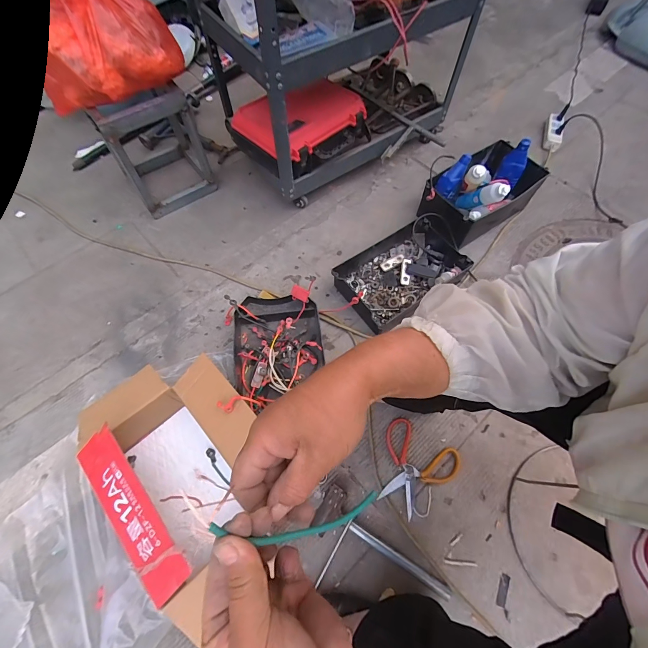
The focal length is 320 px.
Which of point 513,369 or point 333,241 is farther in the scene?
point 333,241

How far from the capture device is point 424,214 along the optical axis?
0.93m

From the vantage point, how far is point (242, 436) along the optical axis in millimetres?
619

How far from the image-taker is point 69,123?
46.35 inches

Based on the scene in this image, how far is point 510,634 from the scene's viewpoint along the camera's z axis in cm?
61.2

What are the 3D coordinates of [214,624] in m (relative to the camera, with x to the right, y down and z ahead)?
(-0.065, 0.179, 0.190)

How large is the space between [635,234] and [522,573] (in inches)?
29.38

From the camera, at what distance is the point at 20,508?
703 mm

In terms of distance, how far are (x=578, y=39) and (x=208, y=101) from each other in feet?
4.86

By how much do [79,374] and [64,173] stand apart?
0.81 meters

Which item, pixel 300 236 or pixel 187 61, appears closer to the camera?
pixel 300 236

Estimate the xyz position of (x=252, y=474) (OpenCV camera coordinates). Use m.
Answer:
(-0.050, 0.107, 0.227)

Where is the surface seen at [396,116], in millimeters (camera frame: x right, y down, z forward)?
(231, -659, 1017)

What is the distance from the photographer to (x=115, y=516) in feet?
1.91

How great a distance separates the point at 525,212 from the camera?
1.02m

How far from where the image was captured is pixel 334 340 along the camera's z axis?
88.4 cm

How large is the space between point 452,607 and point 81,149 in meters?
1.74

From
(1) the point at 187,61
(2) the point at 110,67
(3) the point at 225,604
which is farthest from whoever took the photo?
(1) the point at 187,61

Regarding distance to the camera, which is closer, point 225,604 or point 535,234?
point 225,604

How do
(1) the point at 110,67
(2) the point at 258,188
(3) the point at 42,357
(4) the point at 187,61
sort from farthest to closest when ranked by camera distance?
(4) the point at 187,61 → (2) the point at 258,188 → (3) the point at 42,357 → (1) the point at 110,67

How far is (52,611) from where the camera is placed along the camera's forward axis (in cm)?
63.6

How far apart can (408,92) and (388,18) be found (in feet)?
1.44

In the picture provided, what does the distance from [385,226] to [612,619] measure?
3.100 feet
